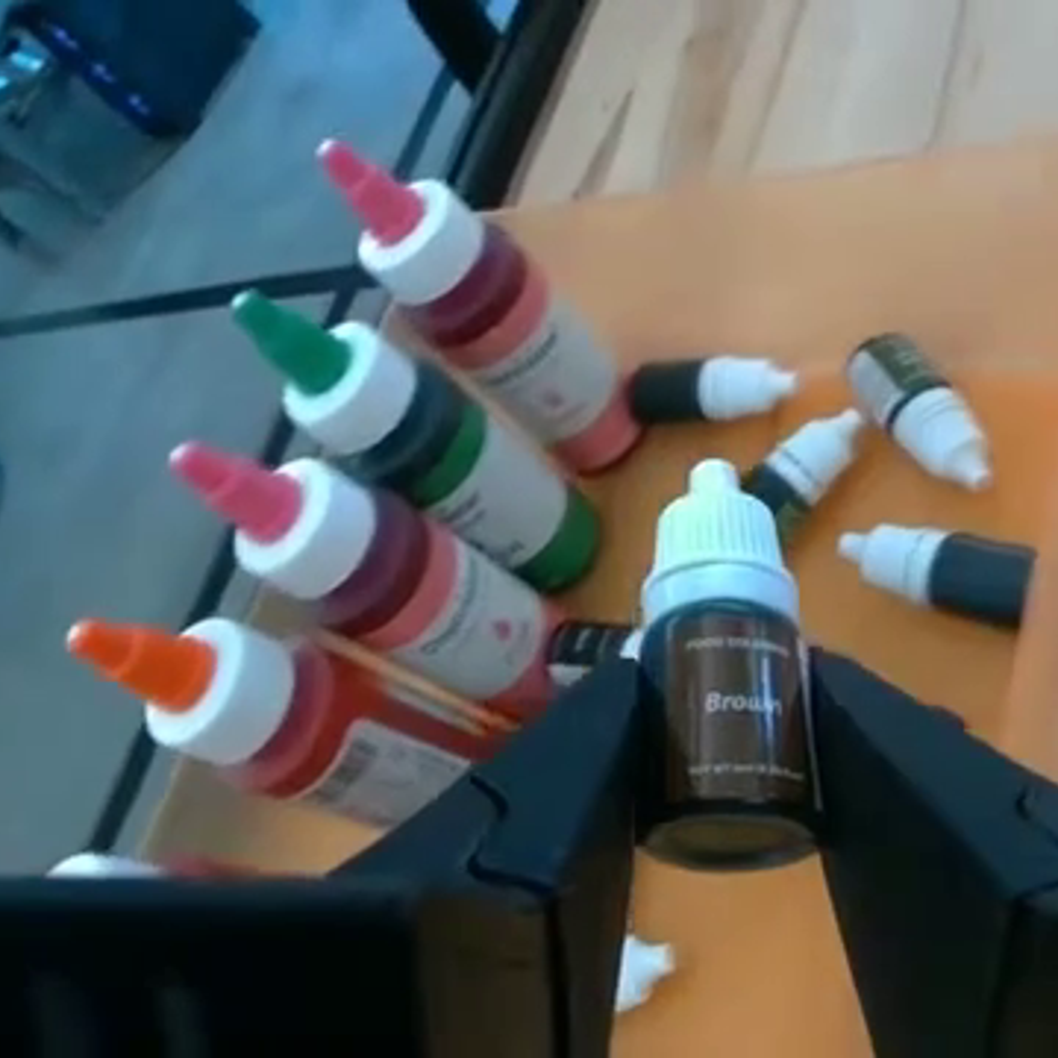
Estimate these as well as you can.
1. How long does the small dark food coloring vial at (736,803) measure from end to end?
about 4.7cm
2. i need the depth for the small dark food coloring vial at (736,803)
about 8.8cm
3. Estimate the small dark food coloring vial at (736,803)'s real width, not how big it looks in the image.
about 1.7cm
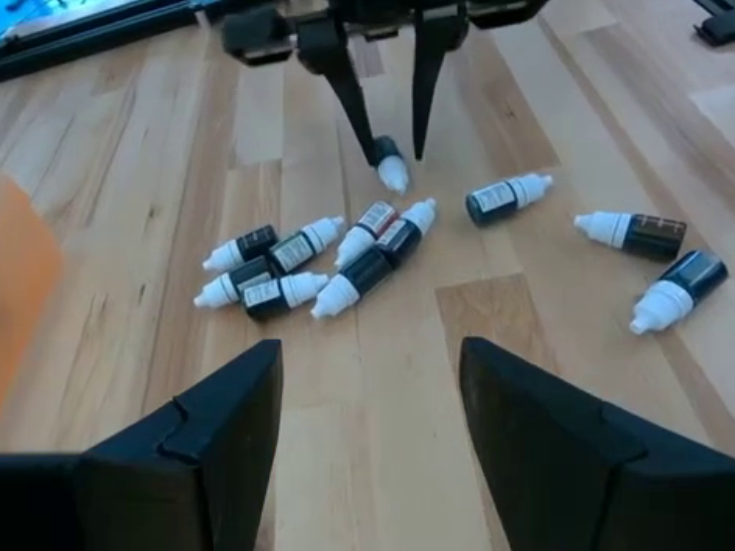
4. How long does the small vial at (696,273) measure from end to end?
about 5.1cm
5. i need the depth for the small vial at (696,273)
about 22.0cm
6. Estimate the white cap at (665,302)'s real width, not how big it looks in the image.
about 1.5cm
